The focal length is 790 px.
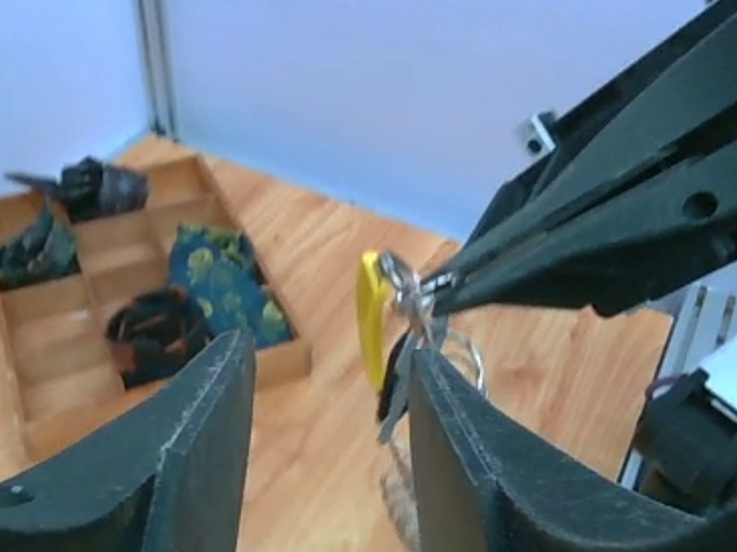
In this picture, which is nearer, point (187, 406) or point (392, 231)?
point (187, 406)

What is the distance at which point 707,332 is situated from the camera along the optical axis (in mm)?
828

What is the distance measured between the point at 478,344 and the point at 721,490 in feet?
0.960

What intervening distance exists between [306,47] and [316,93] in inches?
2.30

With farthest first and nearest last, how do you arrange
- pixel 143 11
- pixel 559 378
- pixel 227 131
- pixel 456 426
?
pixel 227 131, pixel 143 11, pixel 559 378, pixel 456 426

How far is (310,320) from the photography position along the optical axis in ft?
2.652

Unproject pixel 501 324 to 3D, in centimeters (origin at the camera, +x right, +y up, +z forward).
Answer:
(13.5, -4.9, 81.8)

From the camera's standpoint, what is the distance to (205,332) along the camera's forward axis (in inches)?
27.90

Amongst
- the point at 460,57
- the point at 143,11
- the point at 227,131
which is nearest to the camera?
the point at 460,57

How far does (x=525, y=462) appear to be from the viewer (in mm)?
90

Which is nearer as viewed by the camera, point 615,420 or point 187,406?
point 187,406

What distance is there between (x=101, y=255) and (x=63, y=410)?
205 mm

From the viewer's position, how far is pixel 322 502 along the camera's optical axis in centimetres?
64.9

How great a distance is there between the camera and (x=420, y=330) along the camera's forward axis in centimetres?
23.0

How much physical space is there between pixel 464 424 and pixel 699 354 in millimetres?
773

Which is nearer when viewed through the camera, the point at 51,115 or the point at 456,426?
the point at 456,426

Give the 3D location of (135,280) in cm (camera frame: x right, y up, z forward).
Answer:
(-24.0, -0.4, 79.6)

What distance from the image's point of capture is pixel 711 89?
0.225m

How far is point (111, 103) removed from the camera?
3.330 ft

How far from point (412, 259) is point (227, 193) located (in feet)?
0.820

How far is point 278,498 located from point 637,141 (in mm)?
499

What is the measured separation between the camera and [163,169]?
92.6 centimetres

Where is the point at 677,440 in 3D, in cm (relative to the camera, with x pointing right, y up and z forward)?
(21.3, -11.3, 55.2)
